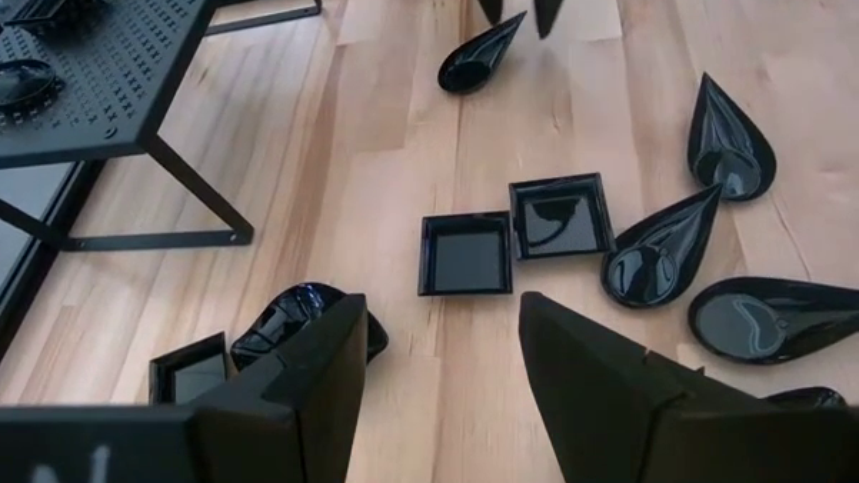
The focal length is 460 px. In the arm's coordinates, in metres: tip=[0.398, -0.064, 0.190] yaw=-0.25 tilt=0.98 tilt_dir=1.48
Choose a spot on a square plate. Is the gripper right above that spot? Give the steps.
Square plate: pixel (466, 262)
Going straight down, the gripper lands at: (504, 461)
Gap right in the picture: about -0.010 m
Gap up in the picture: about 0.125 m
Picture right, in the arm's axes = (cos(yaw), sin(yaw)) = (cos(-0.25), sin(-0.25)) = (0.969, -0.247)
Picture up, in the arm's axes = (-sin(yaw), cos(yaw)) = (0.247, 0.969)
Move = gap right * picture right + gap up * picture up = -0.010 * (0.969, -0.247) + 0.125 * (0.247, 0.969) = (0.021, 0.124) m
Target = tip + move = (0.398, -0.064) + (0.021, 0.124) = (0.419, 0.060) m
Distance to move = sqrt(0.021^2 + 0.124^2) = 0.126 m
Lined up (within 0.02 m)? 0.126 >= 0.02, so no
